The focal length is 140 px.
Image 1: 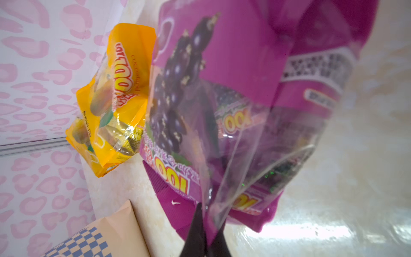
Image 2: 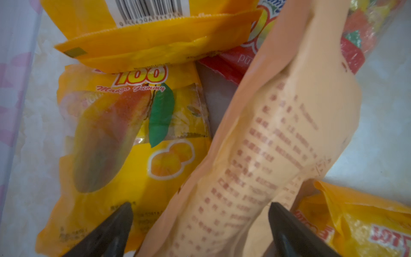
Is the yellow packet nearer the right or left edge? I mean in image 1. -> left
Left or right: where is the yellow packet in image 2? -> left
